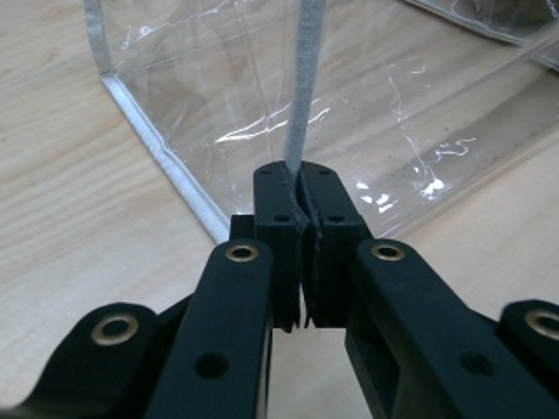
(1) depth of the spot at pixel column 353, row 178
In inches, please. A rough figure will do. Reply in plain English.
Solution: The spot at pixel column 353, row 178 sits about 8 in away.
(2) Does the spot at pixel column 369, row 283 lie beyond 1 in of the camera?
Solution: Yes.
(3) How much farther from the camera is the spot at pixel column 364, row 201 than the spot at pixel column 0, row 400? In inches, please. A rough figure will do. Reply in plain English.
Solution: Just about 2 in.
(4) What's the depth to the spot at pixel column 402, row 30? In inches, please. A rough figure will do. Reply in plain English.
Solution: It's 11 in away.
